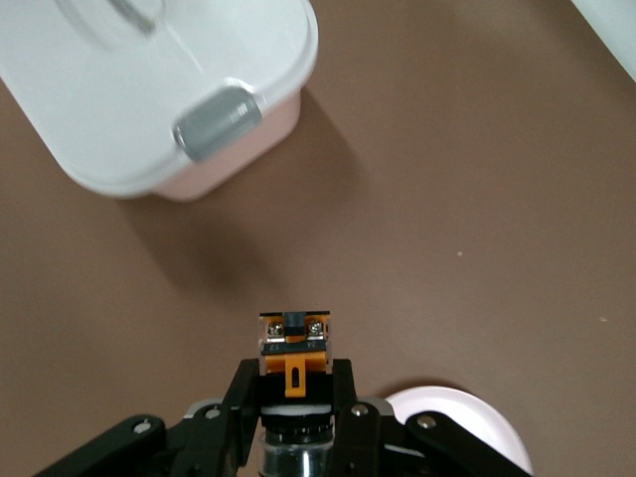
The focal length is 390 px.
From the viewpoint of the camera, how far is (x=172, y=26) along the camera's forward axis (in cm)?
29.9

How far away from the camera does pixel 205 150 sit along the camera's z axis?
287 mm

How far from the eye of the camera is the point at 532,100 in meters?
0.444

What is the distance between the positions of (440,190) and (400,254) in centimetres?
8.7

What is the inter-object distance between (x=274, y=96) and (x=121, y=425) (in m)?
0.247

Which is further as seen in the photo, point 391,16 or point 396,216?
point 391,16

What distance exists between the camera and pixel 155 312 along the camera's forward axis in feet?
1.398

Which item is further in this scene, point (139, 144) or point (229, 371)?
point (229, 371)

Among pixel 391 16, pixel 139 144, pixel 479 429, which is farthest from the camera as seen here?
pixel 391 16

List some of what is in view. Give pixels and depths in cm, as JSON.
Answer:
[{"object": "switch", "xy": [293, 346], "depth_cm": 14.8}]

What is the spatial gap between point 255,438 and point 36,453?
28.8cm

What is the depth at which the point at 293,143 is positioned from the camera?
1.463ft

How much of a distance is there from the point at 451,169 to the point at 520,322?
0.183 meters

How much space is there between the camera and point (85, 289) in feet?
1.418

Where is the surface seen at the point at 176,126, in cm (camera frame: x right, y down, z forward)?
(-10.7, -8.4, 28.4)

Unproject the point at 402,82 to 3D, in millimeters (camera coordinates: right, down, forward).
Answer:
(97, -185, 451)

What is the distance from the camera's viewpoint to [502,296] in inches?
16.40

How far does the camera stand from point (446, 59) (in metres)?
0.453
